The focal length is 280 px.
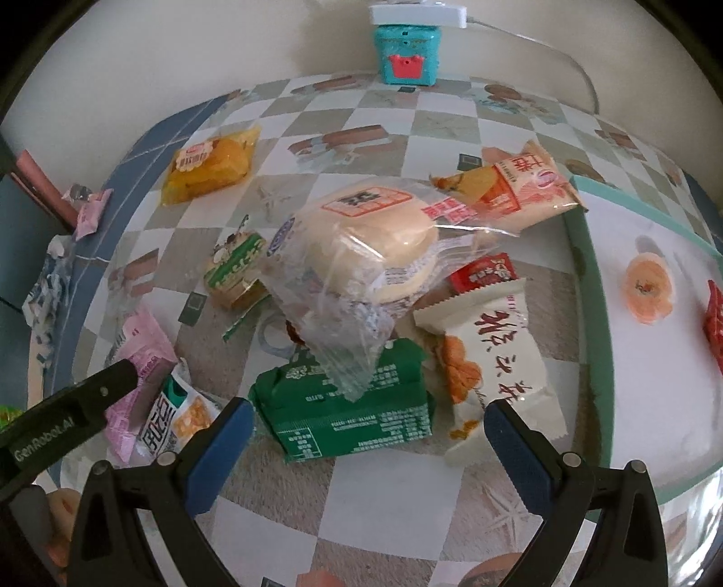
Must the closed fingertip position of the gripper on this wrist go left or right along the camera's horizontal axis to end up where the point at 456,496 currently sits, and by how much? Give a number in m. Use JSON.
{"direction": "right", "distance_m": 0.045}

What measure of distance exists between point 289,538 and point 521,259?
22.1cm

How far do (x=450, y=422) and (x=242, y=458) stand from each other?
11.8 centimetres

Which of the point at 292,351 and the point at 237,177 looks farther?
the point at 237,177

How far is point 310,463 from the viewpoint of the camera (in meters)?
0.13

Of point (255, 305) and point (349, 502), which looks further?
point (255, 305)

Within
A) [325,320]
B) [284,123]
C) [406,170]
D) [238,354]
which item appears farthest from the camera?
[284,123]

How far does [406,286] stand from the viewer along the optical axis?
10.2cm

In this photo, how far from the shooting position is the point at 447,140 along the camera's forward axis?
8.15 inches

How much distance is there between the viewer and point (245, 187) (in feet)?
0.70

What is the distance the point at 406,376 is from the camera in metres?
0.10

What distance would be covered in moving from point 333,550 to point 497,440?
0.11m

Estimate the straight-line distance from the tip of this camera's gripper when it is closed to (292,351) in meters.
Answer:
0.05

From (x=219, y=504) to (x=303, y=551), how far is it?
0.06 m

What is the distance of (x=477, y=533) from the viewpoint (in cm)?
10.6

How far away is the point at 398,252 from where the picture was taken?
93 millimetres

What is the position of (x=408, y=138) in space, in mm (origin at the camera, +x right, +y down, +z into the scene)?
(38, -163, 212)

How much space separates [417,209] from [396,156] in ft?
0.48

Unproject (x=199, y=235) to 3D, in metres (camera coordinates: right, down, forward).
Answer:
(-0.143, -0.071, 0.199)

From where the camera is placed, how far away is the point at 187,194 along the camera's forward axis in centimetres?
21.0

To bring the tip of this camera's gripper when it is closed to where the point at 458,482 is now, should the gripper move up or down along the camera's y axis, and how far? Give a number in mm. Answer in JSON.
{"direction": "down", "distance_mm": 47}

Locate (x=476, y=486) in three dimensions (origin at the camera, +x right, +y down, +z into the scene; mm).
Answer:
(57, 87, 117)

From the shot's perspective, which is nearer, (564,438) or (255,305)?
(564,438)

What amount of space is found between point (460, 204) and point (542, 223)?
120 millimetres

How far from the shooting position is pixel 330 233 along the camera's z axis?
92 millimetres

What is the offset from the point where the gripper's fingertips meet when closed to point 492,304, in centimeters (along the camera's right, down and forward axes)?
(6.4, -4.4, 0.4)

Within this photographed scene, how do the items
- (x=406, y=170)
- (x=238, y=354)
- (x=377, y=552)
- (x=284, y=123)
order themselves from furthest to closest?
(x=284, y=123)
(x=406, y=170)
(x=238, y=354)
(x=377, y=552)
